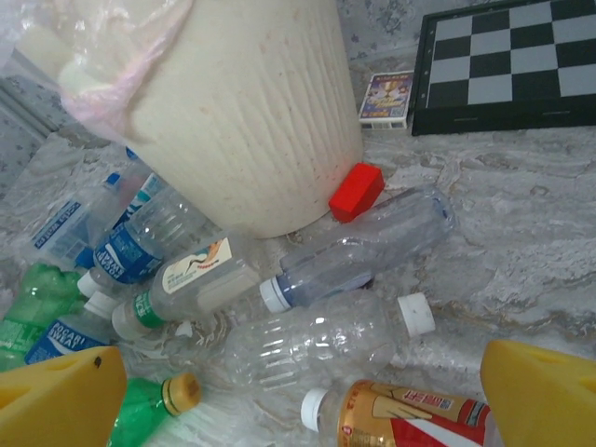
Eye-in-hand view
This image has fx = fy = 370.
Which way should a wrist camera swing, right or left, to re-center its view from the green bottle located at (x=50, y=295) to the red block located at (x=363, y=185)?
right

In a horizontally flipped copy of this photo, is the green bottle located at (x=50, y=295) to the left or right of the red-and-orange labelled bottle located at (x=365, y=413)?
right

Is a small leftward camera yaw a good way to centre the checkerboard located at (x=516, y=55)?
no

